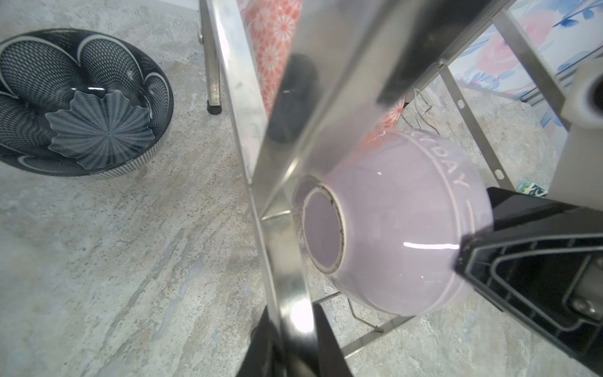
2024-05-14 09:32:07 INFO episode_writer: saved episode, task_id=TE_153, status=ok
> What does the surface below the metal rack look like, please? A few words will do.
A grey-beige, stone-patterned surface
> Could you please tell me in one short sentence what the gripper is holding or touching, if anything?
The gripper is holding a pale purple bowl by its rim.
> If you measured straight from the lavender bowl at (401, 228) to the surface at (79, 37) with a ruler, what would you get? A rough figure will do.
261 millimeters.
> The surface at (172, 193) or the surface at (438, 351): which one is nearer the camera?
The surface at (172, 193).
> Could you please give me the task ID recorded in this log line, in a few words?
The task ID is TE_153.
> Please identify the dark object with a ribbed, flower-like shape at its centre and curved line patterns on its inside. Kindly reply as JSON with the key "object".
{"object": "bowl"}
